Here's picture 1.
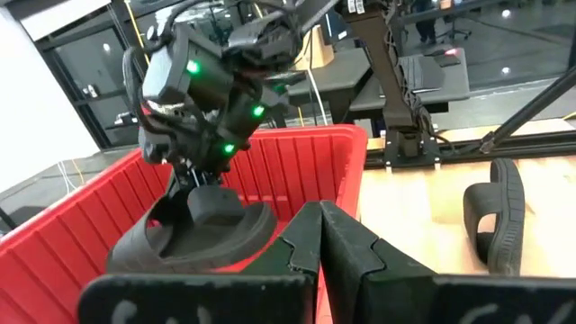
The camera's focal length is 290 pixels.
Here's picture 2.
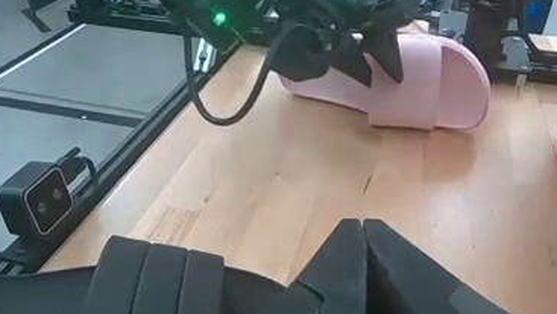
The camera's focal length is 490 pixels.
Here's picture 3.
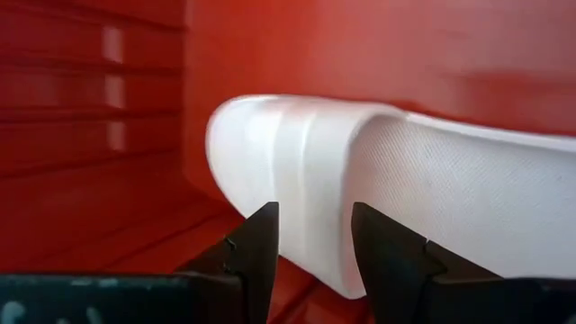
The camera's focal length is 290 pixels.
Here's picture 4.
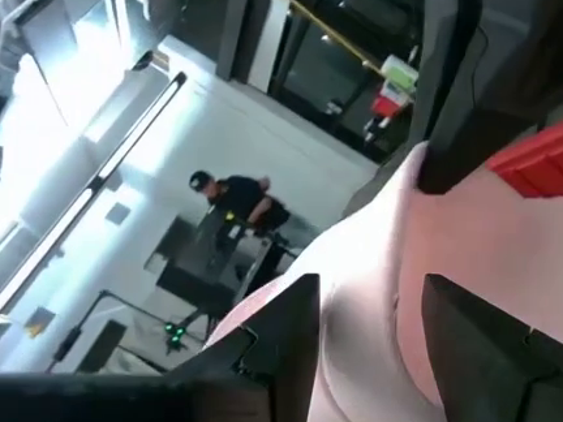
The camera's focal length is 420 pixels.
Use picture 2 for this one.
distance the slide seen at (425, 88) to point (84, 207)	0.357 m
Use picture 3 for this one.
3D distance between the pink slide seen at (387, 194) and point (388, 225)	0.087 m
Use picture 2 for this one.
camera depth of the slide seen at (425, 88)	0.514 m
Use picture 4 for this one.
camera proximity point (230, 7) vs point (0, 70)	Point (0, 70)
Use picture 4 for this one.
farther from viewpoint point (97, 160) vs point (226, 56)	Point (226, 56)
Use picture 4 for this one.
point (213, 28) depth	4.597 m
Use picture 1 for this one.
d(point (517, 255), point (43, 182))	5.021 m
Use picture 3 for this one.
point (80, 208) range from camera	0.211 m
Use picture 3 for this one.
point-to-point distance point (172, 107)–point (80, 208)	0.107 m
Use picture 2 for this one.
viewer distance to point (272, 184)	0.485 m
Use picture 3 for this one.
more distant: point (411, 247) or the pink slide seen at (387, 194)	The pink slide seen at (387, 194)
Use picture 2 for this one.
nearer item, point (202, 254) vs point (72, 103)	Point (202, 254)
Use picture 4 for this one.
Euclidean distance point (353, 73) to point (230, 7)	1.481 m
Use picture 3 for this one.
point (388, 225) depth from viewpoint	0.083 m
